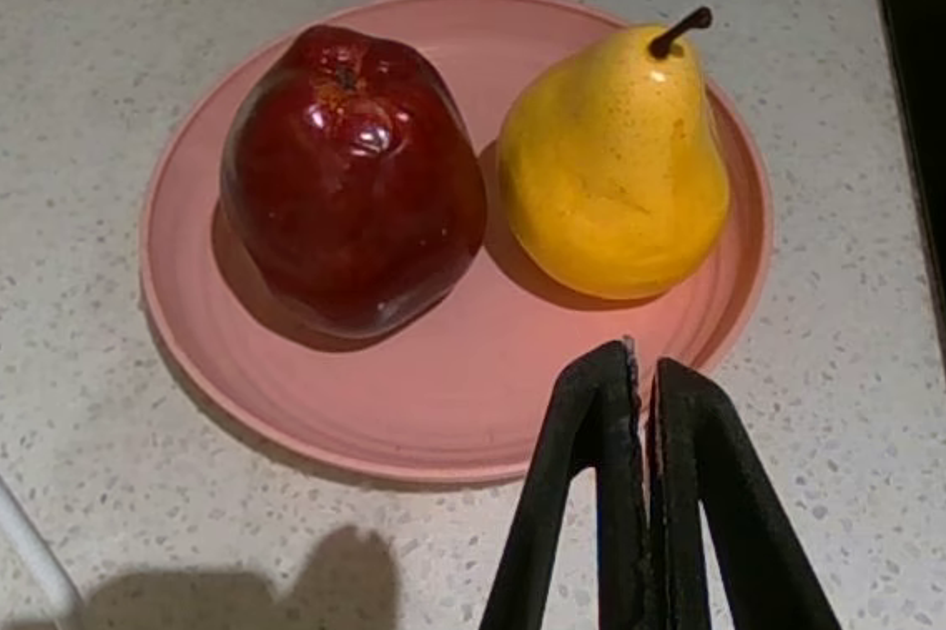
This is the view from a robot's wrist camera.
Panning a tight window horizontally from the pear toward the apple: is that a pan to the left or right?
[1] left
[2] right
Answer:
1
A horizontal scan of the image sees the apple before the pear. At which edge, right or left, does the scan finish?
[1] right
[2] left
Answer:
1
